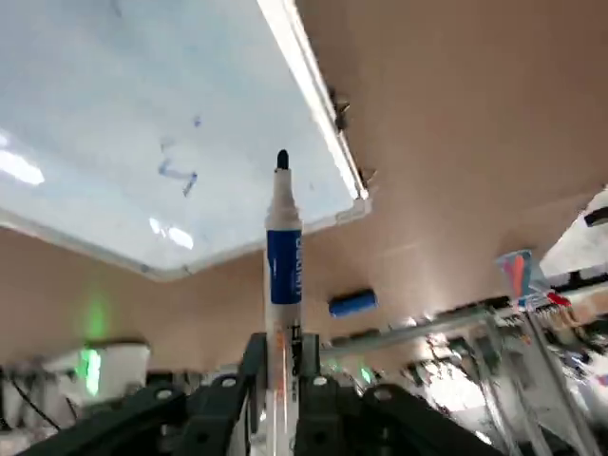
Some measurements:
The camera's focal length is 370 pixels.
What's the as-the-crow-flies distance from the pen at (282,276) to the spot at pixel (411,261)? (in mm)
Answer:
About 598 mm
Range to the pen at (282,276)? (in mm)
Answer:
About 135 mm
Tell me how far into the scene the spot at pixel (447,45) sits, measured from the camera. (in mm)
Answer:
About 258 mm
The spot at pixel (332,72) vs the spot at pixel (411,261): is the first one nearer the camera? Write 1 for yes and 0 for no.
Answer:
1
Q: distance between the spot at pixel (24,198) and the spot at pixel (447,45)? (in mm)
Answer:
About 342 mm
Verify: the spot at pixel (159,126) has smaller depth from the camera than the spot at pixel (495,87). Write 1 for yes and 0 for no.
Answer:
1
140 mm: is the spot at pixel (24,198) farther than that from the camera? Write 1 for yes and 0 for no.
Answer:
1
